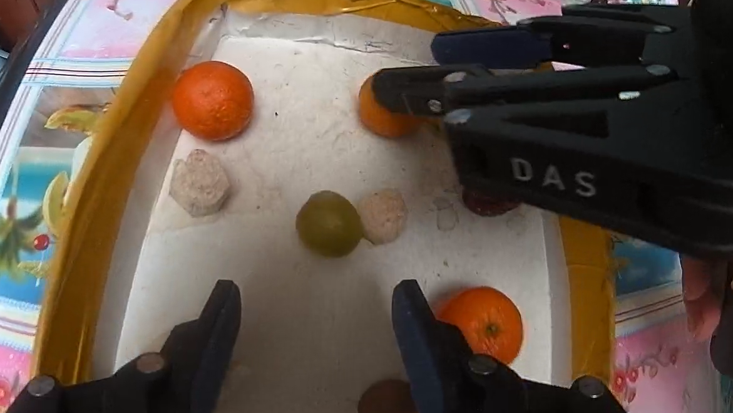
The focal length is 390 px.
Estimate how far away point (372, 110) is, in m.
0.17
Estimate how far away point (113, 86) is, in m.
0.19
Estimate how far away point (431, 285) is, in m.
0.15
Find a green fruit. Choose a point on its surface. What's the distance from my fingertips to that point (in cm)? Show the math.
Where the fingertips would meet: at (313, 290), depth ≈ 13.1 cm
Green fruit: at (328, 224), depth ≈ 14.0 cm
Forward = object depth - fingertip depth = 14.0 - 13.1 = 0.9 cm
Right of the fingertips ≈ 0.6 cm
Down from the fingertips ≈ -2.2 cm
Total distance = sqrt(forward^2 + right^2 + down^2) = sqrt(0.9^2 + 0.6^2 + (-2.2)^2) = 2.5 cm
